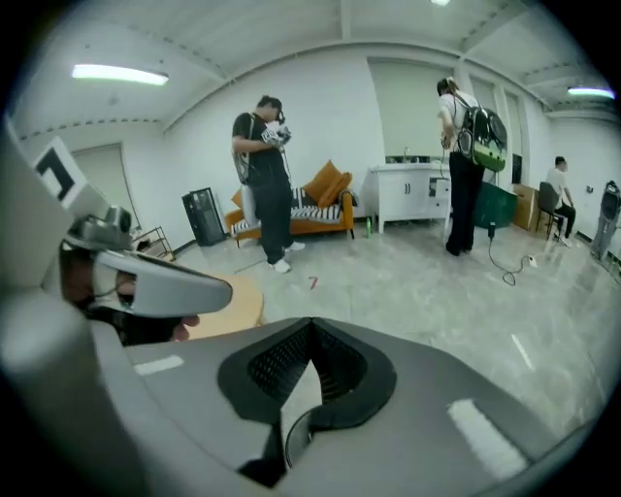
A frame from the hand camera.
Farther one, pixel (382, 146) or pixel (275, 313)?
pixel (382, 146)
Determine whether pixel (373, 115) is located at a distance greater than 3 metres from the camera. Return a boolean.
false
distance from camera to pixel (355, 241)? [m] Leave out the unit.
1.64
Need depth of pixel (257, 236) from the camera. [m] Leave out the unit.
1.86
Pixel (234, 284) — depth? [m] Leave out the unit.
0.48
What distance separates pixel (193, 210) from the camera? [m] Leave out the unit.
2.24
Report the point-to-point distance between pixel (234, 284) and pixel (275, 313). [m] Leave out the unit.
0.51
